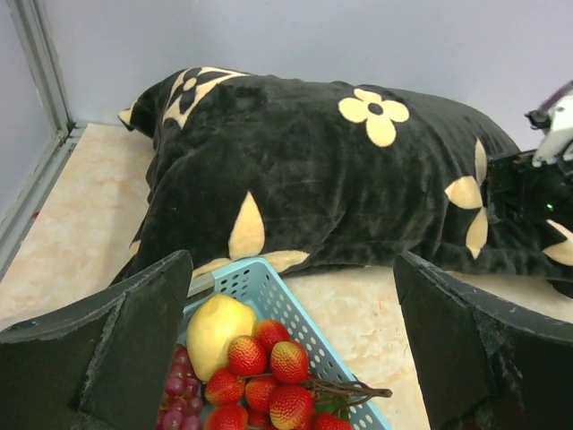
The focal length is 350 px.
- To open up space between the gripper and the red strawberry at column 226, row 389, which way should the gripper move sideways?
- right
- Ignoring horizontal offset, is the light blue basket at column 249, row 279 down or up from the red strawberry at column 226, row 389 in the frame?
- up
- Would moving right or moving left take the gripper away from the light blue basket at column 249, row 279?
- right
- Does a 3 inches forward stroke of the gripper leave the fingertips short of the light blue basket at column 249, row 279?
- yes
